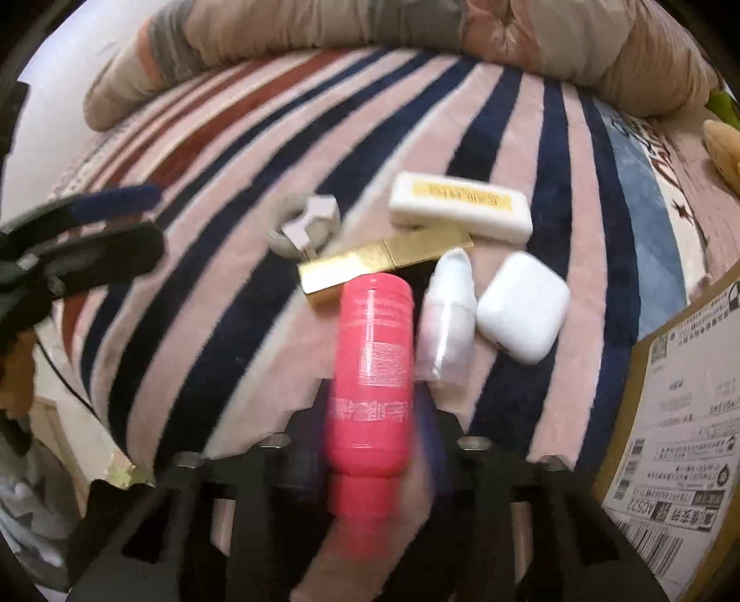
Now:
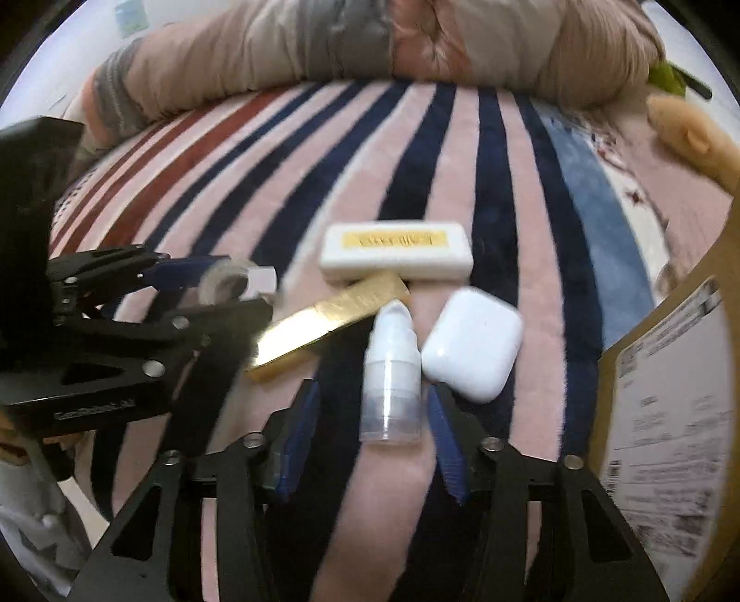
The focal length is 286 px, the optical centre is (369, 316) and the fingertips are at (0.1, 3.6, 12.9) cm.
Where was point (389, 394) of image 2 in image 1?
[445, 336]
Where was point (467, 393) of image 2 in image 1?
[515, 350]
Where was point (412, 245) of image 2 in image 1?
[478, 203]
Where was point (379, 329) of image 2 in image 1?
[441, 273]
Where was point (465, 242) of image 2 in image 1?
[527, 210]
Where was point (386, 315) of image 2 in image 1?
[449, 261]
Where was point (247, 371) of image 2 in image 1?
[303, 295]
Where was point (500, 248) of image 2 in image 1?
[556, 224]
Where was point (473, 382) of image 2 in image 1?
[521, 340]
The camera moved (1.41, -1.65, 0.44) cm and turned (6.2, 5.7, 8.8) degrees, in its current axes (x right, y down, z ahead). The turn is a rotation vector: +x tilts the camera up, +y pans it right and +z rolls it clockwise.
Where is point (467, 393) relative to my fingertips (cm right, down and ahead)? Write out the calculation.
In image 1: (515, 350)
Lens distortion: too large to triangulate
Estimated depth ≈ 11.7 cm
Right of the camera ≈ 4.3 cm
Down from the camera ≈ 3.4 cm
From the fingertips = (right, down, depth) − fingertips = (4.3, 3.4, 11.7) − (0.1, 3.6, 12.9) = (4.2, -0.2, -1.2) cm
Would closing now pinch that exact spot? maybe
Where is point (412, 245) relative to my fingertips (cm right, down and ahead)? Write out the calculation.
In image 1: (478, 203)
Lens distortion: too large to triangulate
Estimated depth ≈ 15.0 cm
Right of the camera = (x − centre x) × depth ÷ focal length = (412 − 369) × 15.0 ÷ 286 = 2.3 cm
Down from the camera = (y − centre y) × depth ÷ focal length = (245 − 316) × 15.0 ÷ 286 = -3.7 cm
From the fingertips = (right, down, depth) − fingertips = (2.3, -3.7, 15.0) − (0.1, 3.6, 12.9) = (2.2, -7.3, 2.1) cm
Would closing now pinch that exact spot? no
